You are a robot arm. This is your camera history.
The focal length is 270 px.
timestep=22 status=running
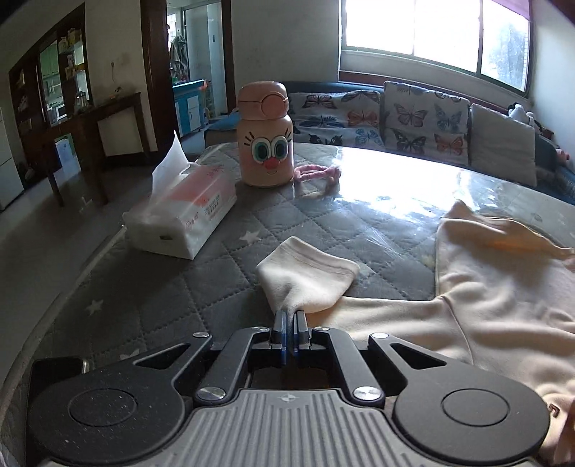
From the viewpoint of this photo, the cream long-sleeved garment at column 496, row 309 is 21 cm away.
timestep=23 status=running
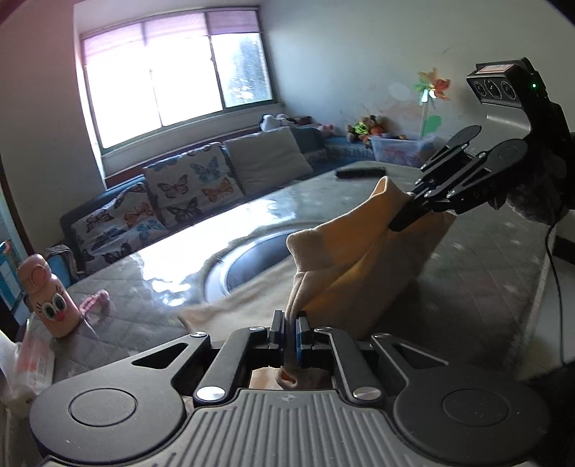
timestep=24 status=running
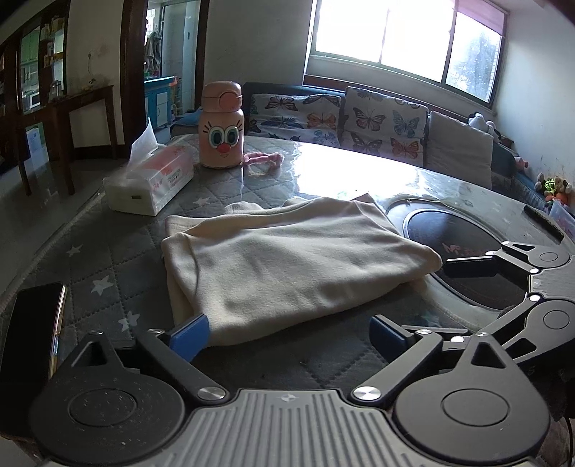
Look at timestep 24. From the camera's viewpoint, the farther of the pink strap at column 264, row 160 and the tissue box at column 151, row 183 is the pink strap.
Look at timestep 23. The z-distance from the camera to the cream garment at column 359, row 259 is 17 cm.
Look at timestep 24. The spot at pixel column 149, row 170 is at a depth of 30 cm.
